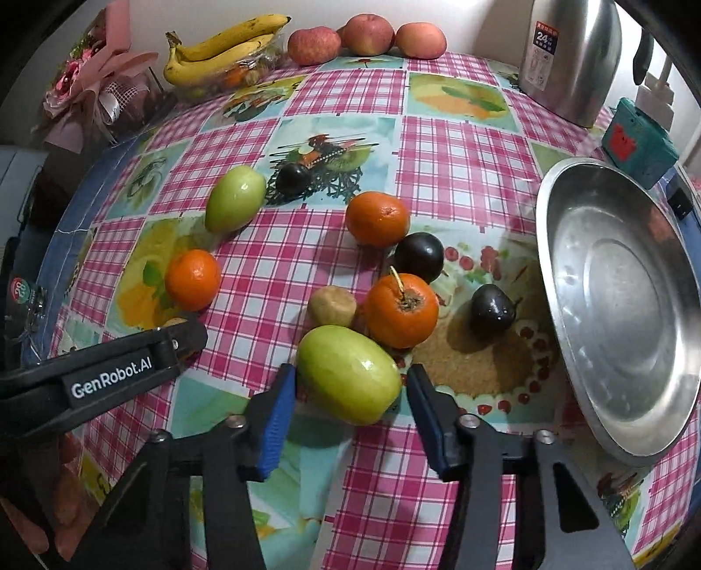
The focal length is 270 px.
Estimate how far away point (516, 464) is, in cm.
6.0
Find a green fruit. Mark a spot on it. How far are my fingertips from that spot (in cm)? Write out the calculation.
Where the fingertips would meet: at (351, 375), depth ≈ 12.9 cm
Green fruit: at (346, 372), depth ≈ 10.6 cm
Forward = object depth - fingertip depth = 10.6 - 12.9 = -2.3 cm
Right of the fingertips ≈ -0.2 cm
Down from the fingertips ≈ -0.8 cm
Straight-line distance = √(forward² + right² + down²) = √((-2.3)² + (-0.2)² + (-0.8)²) = 2.4 cm
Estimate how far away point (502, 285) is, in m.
0.144
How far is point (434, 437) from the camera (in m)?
0.074
